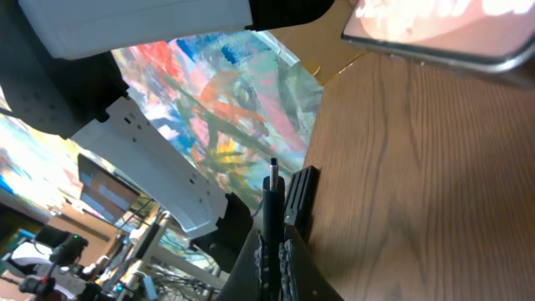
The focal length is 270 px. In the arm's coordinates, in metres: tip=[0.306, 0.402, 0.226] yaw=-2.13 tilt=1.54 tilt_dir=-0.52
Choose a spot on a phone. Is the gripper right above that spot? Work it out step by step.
Phone: pixel (471, 36)
Going straight down, the gripper lands at: (264, 248)
Offset right in the picture ~ 0.077 m
Offset up in the picture ~ -0.016 m, ignoring height (the point only appears above the landing spot because of the viewpoint)
Picture right, in the arm's axes = (cos(yaw), sin(yaw)) = (cos(-2.13), sin(-2.13)) = (-0.531, -0.848)
Picture up, in the arm's axes = (-sin(yaw), cos(yaw)) = (0.848, -0.531)
Move = offset right * picture right + offset up * picture up = 0.077 * (-0.531, -0.848) + (-0.016) * (0.848, -0.531) = (-0.054, -0.057) m
Goal = tip + move = (0.306, 0.402) + (-0.054, -0.057) = (0.252, 0.345) m
Distance to move = sqrt((-0.054)**2 + (-0.057)**2) = 0.079 m
Lined up (within 0.02 m)? 0.079 >= 0.02, so no
